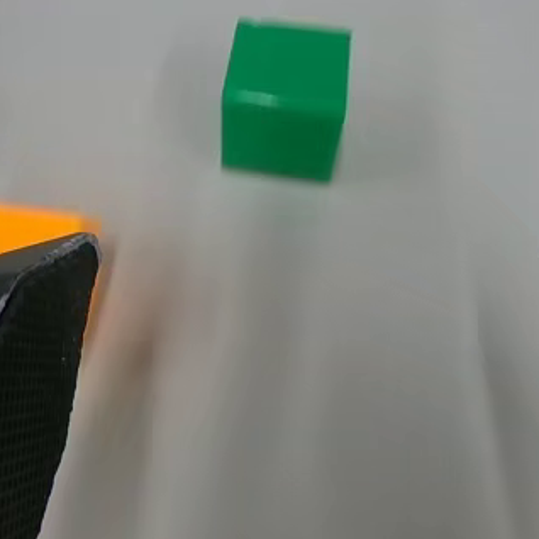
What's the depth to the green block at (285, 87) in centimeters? The green block at (285, 87) sits about 15.2 cm away.
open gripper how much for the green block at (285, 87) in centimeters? roughly 2.7 cm
